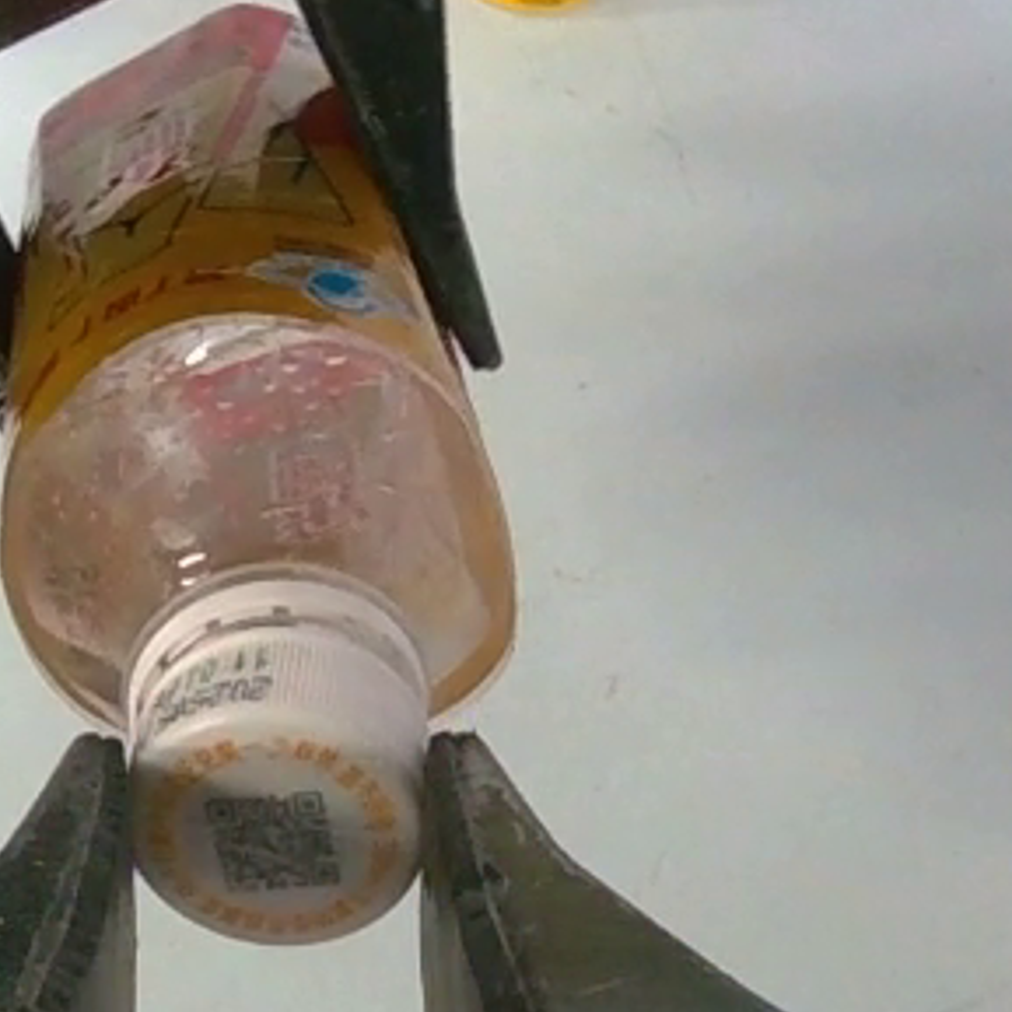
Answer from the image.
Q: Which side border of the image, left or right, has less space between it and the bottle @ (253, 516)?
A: Left
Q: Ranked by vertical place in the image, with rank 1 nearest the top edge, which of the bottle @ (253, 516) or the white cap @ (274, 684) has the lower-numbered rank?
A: The bottle
